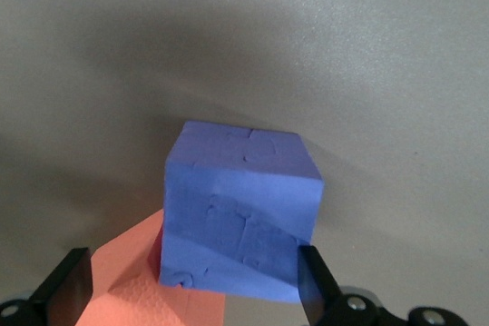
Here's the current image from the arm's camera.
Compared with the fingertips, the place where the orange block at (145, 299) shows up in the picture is lower.
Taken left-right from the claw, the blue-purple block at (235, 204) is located 1.7 centimeters to the right.
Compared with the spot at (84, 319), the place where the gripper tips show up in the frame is higher.
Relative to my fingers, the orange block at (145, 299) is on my left.
